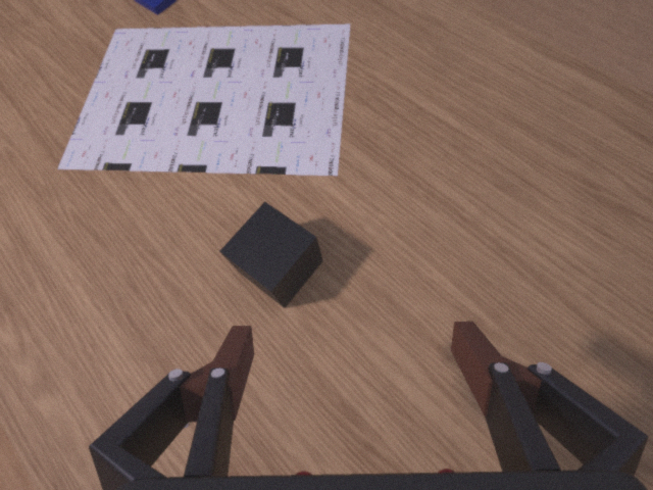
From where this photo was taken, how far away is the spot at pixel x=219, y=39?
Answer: about 45.4 centimetres
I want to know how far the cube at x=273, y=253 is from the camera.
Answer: about 28.1 centimetres
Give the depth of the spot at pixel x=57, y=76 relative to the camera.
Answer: about 45.3 centimetres
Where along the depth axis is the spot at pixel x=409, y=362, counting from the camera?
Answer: about 29.4 centimetres
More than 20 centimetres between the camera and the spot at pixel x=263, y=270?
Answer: yes
